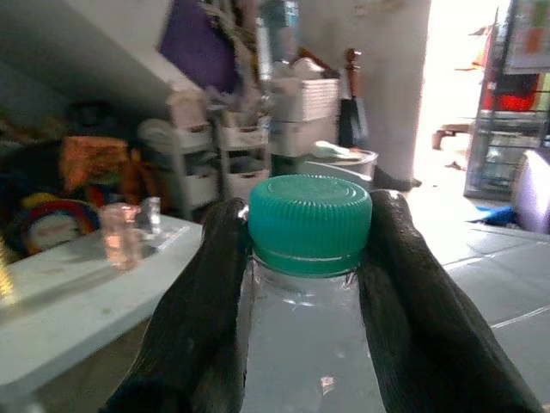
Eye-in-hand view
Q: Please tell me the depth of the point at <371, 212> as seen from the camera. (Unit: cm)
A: 8.1 centimeters.
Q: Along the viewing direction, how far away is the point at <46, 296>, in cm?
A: 87.6 centimeters.
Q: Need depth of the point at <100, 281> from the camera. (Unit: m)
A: 0.924 meters.
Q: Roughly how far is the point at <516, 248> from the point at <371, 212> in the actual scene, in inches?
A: 23.1 inches.
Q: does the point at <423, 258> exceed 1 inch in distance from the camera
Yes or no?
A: Yes.
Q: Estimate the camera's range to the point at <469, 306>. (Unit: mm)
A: 63 millimeters.
